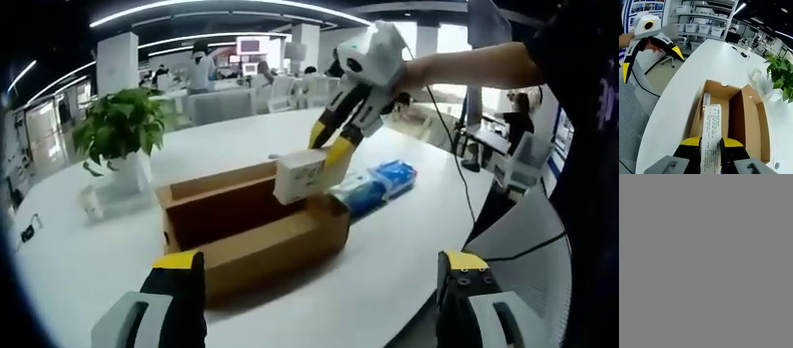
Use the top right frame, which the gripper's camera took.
Check if the surface at 761,126 is closer to camera than the surface at 662,33.
=> no
The surface at 708,158 is it farther from camera than the brown cardboard shoe box seen at 750,118?
=> no
The surface at 761,126 from the brown cardboard shoe box seen at 750,118, distance?
=> 108 mm
what depth is the surface at 747,105 at
=> 300 mm
How far does the surface at 662,33 sit from the surface at 708,158?
=> 333 mm
distance from camera to the surface at 729,106?
=> 370 mm
